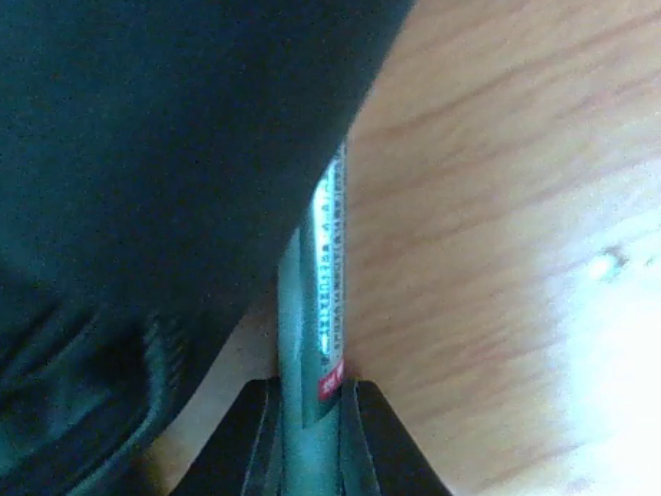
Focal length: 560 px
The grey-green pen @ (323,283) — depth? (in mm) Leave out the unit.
82
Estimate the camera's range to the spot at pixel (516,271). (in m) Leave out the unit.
0.089
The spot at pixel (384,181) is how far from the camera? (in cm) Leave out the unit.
8.8
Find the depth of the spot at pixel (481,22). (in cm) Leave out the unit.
8.1
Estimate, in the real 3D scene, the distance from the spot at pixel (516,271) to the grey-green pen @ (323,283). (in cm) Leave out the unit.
3.1
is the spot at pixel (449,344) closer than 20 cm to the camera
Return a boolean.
True
